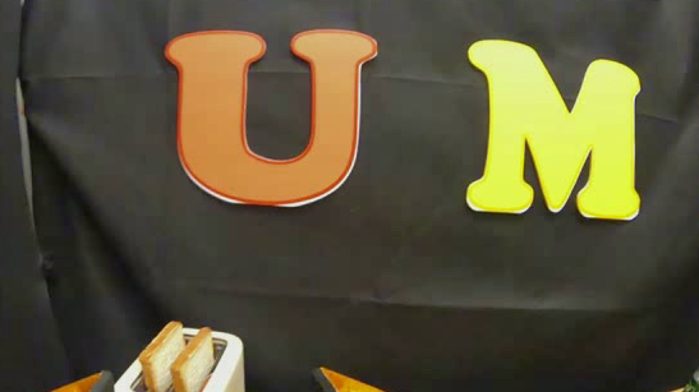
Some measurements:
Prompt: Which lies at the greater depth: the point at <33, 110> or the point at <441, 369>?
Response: The point at <441, 369>.

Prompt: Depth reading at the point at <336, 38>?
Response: Around 0.570 m.

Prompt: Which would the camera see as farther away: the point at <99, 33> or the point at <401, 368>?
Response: The point at <401, 368>.

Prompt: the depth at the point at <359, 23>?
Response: Around 0.569 m.

